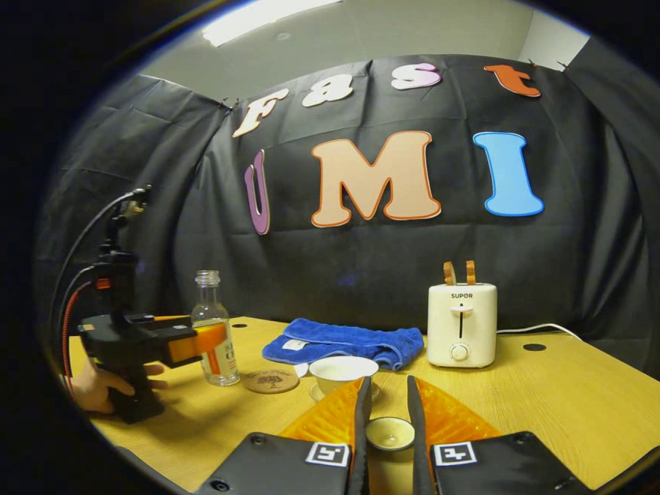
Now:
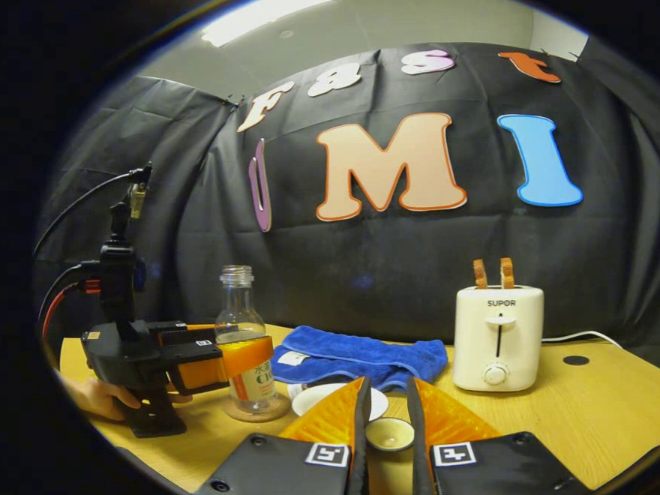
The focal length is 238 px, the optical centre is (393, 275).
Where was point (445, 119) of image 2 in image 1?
[427, 137]
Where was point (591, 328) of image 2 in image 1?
[551, 321]
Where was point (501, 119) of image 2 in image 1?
[476, 137]
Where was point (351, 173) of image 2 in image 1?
[342, 185]
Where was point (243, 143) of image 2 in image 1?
[238, 148]
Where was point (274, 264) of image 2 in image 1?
[269, 264]
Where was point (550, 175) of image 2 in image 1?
[516, 188]
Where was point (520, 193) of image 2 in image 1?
[487, 204]
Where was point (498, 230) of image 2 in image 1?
[467, 237]
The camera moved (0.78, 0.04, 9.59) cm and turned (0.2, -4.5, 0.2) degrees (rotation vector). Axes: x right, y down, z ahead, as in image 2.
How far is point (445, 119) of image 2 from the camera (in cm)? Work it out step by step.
Same point in image 1: (427, 137)
Lens distortion: too large to triangulate
Depth ~ 47.7 cm
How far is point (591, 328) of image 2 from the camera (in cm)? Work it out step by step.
Same point in image 1: (551, 321)
Lens distortion: too large to triangulate
Depth ~ 40.5 cm
